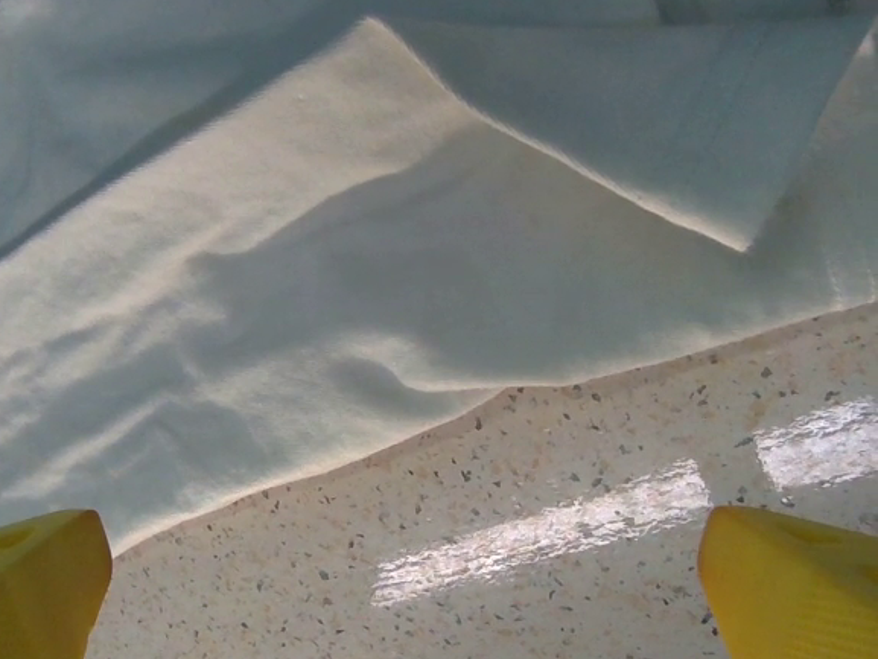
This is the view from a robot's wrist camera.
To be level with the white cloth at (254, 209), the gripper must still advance 10 centimeters.
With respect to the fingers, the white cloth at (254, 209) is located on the left.
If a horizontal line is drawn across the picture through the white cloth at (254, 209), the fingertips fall below it.
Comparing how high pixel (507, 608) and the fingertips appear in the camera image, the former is lower.
